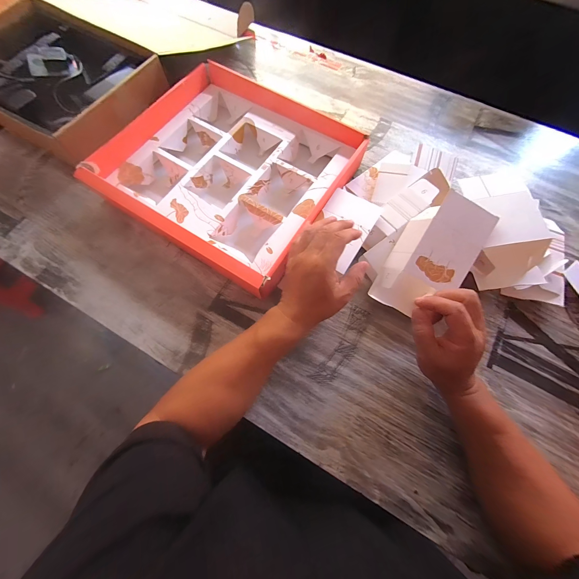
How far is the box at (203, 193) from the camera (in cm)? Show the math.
Edge pixels: (82, 162), (275, 287)
Actual size ≈ 41.6 cm
Size in pixels = √((275 − 82)² + (287 − 162)²) = 230 px
Focal length ≈ 260 px
Depth = focal length × actual size / size in pixels = 260 × 41.6 / 230 = 47.0 cm
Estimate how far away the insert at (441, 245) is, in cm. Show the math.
Edge pixels: (467, 198), (399, 311)
Actual size ≈ 20.0 cm
Size in pixels = √((467 − 399)² + (311 − 198)²) = 132 px
Depth = focal length × actual size / size in pixels = 260 × 20.0 / 132 = 39.4 cm
